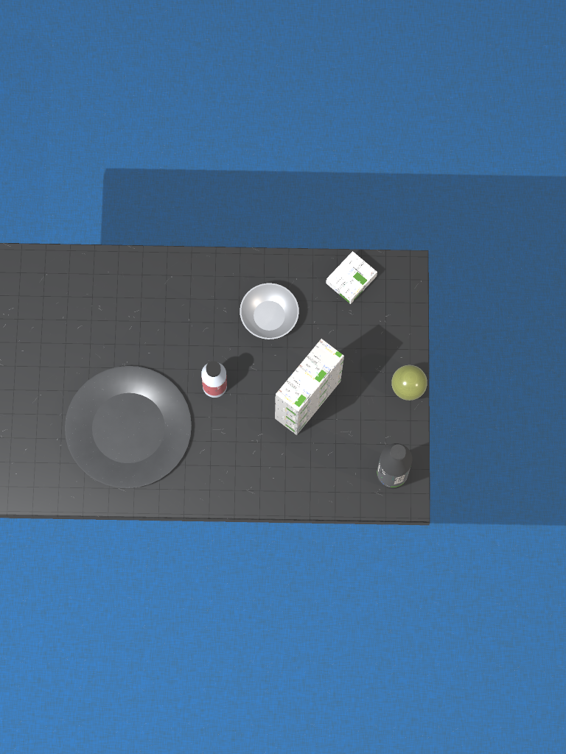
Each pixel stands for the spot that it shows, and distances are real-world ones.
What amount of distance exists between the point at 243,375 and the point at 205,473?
0.740 feet

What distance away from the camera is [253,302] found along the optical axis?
417.7 cm

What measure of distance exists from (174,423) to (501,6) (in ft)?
6.246

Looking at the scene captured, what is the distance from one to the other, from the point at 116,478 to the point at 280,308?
50.1cm

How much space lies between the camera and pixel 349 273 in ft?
13.706

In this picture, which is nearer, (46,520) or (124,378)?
(124,378)

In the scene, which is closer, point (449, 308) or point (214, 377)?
point (214, 377)

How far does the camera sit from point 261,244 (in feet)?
17.129

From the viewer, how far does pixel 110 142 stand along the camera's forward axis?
529.7 centimetres

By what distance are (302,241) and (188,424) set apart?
1240 millimetres

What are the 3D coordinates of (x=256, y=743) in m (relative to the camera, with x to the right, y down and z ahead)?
(-0.066, 0.897, 4.860)

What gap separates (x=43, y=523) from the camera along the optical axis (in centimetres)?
500.7

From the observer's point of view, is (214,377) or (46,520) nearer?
(214,377)

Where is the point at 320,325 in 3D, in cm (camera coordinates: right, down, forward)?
(7.8, -10.8, 417.7)

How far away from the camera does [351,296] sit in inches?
163.92

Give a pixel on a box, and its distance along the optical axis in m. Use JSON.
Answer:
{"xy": [309, 386], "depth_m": 3.942}

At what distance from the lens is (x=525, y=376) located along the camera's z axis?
512.7 cm

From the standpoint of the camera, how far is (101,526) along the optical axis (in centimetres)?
500.6
